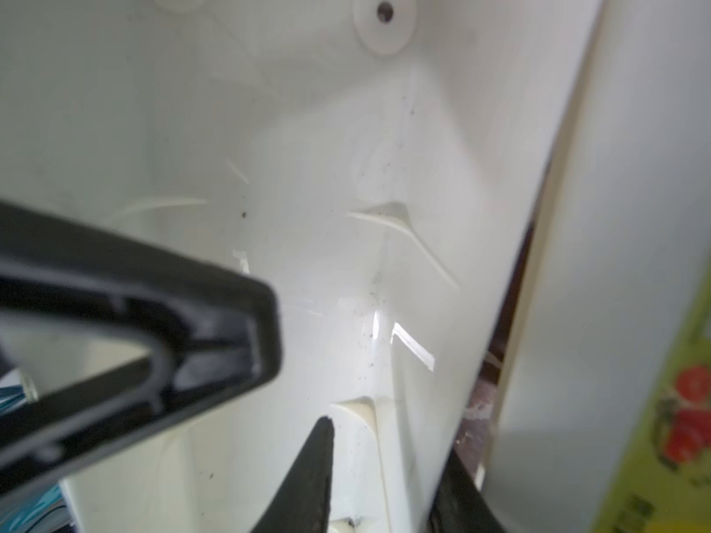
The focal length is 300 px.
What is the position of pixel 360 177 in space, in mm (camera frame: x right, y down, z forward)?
(2, -27, 98)

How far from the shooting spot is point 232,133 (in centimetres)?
9.2

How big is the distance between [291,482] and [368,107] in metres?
0.094

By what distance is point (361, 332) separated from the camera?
122mm

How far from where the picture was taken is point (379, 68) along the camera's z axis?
0.083m

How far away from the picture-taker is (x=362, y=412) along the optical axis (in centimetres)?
13.5

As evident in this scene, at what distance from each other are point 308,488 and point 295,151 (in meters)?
0.084

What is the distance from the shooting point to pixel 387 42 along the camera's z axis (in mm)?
80

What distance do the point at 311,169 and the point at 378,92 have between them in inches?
1.17

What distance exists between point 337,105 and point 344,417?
11.7cm

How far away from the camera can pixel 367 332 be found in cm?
12.2

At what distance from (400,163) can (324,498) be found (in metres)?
0.084

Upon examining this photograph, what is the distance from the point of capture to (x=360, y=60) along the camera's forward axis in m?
0.083

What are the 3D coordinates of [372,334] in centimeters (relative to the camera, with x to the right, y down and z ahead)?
(0.8, 2.6, 12.2)

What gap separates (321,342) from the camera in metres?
0.122

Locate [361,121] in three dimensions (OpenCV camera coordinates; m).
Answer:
(0.002, -0.041, 0.091)

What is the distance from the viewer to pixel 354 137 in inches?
3.68

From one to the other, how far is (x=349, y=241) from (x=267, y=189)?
0.103ft
